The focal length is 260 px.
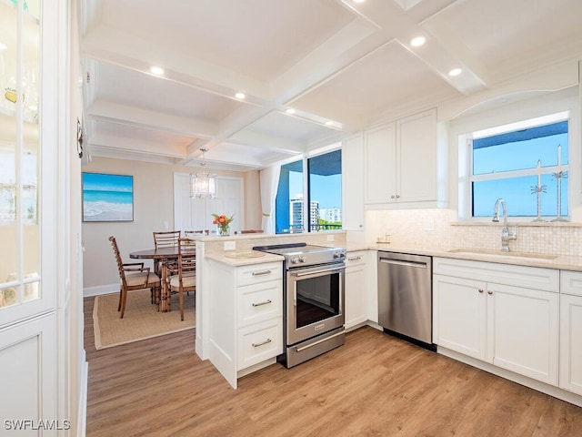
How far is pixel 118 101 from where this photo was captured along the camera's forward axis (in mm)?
2963

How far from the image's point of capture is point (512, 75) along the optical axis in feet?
7.43

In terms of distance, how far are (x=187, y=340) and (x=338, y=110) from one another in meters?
3.10

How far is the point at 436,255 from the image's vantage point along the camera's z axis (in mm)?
2461

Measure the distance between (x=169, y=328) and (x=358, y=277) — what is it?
7.60 feet

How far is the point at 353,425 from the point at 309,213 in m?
3.55

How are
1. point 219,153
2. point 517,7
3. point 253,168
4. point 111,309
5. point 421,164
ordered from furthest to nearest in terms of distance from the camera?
point 253,168, point 219,153, point 111,309, point 421,164, point 517,7

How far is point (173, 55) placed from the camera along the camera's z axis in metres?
2.07

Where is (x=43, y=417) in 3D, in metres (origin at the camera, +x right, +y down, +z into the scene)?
(-0.90, 0.72, 0.96)

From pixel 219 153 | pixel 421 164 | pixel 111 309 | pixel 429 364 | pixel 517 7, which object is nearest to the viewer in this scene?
pixel 517 7

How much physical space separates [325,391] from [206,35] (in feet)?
9.06

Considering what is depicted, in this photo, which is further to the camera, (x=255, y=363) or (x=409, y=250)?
(x=409, y=250)

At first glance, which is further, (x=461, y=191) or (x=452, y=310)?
(x=461, y=191)

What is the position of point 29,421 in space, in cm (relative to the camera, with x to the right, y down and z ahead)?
(-90, 70, 91)

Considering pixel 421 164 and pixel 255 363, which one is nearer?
pixel 255 363

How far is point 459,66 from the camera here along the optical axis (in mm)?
2041

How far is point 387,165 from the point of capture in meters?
3.14

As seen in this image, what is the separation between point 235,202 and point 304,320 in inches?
177

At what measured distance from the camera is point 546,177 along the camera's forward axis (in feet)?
8.02

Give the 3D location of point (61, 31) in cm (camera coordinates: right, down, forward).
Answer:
(-92, -75, 106)

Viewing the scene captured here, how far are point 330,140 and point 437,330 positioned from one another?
2.89 m

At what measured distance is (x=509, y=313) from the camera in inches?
80.9

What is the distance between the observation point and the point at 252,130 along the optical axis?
3988 mm
